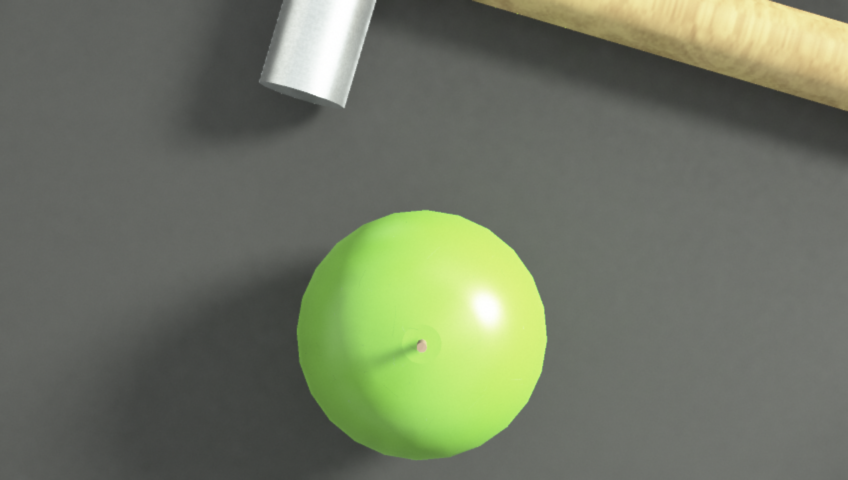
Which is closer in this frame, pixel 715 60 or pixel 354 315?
pixel 354 315

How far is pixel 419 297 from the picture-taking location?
0.921ft

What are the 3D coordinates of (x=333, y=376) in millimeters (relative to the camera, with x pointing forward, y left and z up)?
(288, 24, -36)

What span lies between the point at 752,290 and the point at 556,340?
0.06 metres

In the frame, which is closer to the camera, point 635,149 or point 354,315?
point 354,315

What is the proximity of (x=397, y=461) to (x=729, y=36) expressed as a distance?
0.16m

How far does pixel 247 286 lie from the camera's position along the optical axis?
344mm

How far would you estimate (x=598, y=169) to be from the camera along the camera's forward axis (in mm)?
345

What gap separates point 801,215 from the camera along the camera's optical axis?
0.34 metres

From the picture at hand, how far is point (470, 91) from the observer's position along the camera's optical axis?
1.131 feet

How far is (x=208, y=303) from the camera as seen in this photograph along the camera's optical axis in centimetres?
34.4

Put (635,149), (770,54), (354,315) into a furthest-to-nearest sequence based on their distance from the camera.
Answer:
(635,149) → (770,54) → (354,315)

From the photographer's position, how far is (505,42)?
0.34 m

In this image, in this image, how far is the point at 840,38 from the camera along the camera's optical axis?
12.62 inches

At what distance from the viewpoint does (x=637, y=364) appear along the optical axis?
1.129ft

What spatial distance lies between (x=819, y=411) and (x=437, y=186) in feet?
0.46

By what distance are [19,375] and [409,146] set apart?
14.3 centimetres

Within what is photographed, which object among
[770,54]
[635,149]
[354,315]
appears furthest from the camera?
[635,149]

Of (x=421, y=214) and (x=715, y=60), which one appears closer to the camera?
(x=421, y=214)

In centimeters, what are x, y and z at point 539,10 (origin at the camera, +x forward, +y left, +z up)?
(32.6, -3.5, 6.9)

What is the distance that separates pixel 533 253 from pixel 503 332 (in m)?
0.06

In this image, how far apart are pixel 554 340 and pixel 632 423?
3.6 centimetres

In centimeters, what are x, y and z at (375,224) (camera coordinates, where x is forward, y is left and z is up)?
(30.2, 1.3, 0.4)
